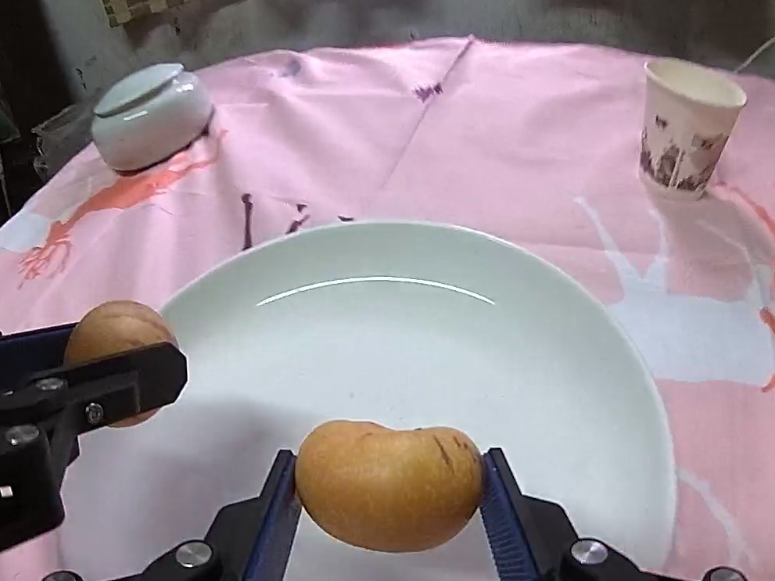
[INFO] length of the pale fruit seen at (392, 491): 4.3 centimetres
